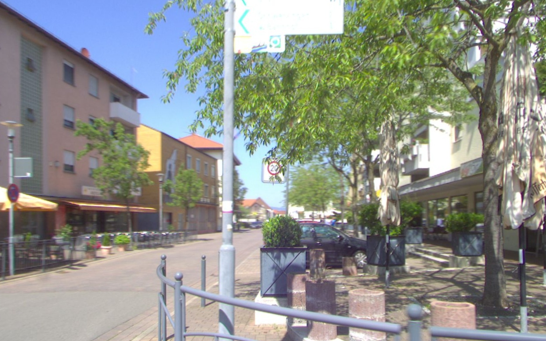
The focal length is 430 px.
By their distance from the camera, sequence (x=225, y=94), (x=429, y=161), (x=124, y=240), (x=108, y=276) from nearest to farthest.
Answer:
(x=225, y=94) < (x=108, y=276) < (x=124, y=240) < (x=429, y=161)

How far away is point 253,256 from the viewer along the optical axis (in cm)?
1923

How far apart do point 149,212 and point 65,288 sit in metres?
33.1

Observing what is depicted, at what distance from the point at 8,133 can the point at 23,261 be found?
11.2 metres

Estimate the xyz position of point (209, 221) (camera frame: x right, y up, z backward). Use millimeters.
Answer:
(-8599, -6596, -57679)

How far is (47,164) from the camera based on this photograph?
2611 cm

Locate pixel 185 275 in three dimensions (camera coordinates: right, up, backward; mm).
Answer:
(-2696, -3110, -13118)

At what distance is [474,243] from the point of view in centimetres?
1275

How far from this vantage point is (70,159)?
2836cm

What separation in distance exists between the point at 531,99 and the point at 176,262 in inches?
560

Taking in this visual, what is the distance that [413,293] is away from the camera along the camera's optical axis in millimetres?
7698

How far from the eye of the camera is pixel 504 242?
6.65 metres

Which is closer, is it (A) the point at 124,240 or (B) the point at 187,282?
(B) the point at 187,282

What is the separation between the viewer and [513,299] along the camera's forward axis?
7.15 m

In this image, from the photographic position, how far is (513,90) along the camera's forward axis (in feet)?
17.0

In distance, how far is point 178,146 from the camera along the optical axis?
47480 millimetres

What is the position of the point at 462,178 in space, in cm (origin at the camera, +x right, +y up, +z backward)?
(696, -29, -1625)

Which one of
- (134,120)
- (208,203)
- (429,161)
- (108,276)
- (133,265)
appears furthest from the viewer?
(208,203)

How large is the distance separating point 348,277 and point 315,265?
80 cm

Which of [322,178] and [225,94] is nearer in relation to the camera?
[225,94]

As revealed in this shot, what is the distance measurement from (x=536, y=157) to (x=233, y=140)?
3625 mm

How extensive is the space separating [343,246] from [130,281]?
6528 millimetres

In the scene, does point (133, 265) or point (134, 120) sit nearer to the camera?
point (133, 265)
